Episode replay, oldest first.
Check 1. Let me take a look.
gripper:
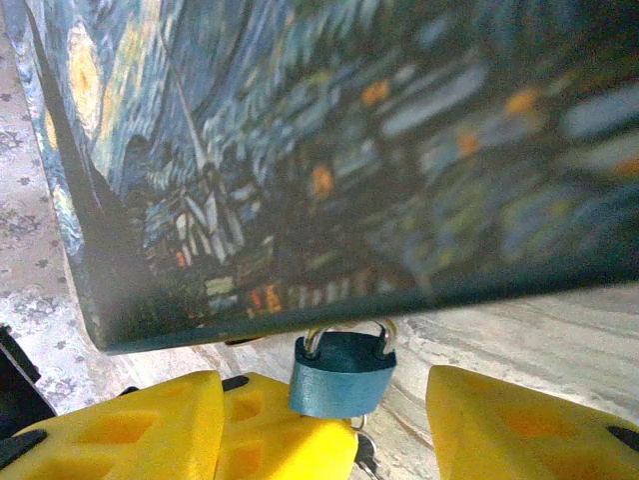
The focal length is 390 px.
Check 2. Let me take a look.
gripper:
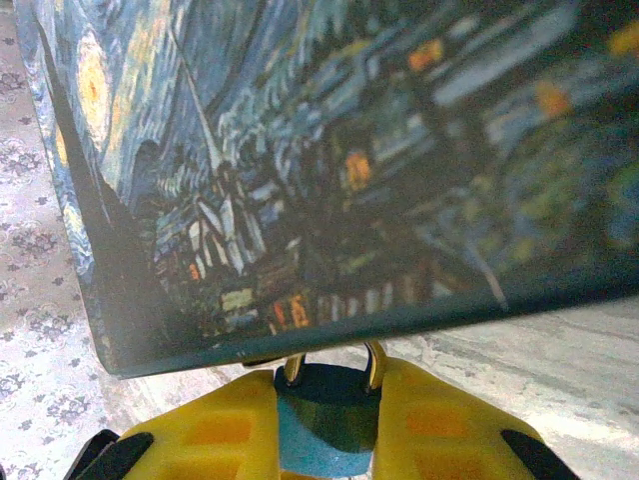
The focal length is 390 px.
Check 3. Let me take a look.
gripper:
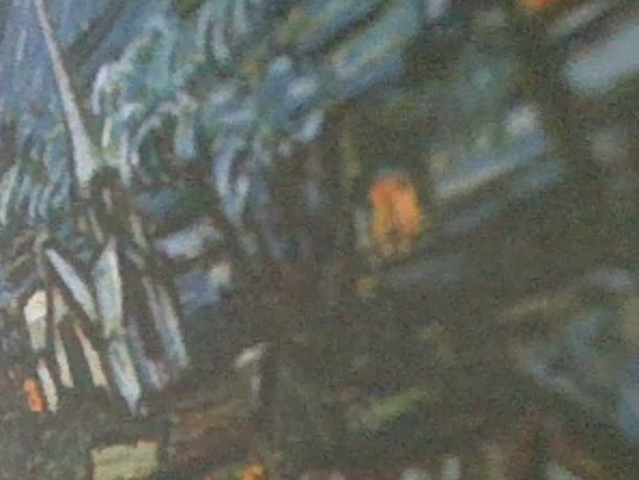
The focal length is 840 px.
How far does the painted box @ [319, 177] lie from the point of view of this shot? Roughly 5.6 cm.
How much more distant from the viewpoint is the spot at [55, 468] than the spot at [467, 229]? Roughly 2.3 cm.
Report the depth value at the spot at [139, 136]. Roughly 6.4 cm.
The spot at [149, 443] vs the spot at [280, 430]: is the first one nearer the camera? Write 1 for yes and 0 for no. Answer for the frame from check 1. 1
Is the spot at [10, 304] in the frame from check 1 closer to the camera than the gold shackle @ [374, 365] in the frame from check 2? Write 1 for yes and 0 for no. 0
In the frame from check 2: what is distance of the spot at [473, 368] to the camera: Roughly 11.0 cm.
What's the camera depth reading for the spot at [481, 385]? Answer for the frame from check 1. Roughly 8.0 cm.
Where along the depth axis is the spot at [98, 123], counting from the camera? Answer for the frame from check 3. Roughly 6.7 cm.
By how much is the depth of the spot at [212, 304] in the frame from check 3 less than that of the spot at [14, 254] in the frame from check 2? 45.6 cm.
